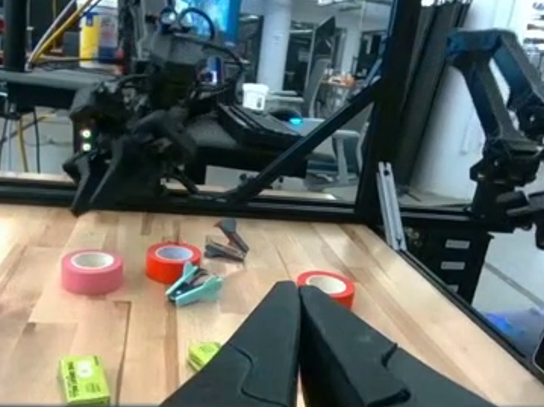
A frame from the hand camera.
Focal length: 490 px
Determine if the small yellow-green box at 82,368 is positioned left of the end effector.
yes
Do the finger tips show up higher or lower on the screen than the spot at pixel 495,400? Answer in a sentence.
The finger tips are higher in the photo.
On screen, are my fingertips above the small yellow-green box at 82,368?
Yes.
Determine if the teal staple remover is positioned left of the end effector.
yes
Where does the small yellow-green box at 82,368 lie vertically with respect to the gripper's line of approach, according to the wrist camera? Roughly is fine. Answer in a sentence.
In the wrist view, the vertical jog that puts the tool tip in line with the small yellow-green box at 82,368 is 0.17 metres down.
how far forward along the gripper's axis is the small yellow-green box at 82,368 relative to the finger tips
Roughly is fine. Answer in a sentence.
The gripper's remaining advance to be level with the small yellow-green box at 82,368 is 0.21 metres.
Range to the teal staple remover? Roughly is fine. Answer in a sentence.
Looking through the camera, the teal staple remover is about 0.51 metres away.
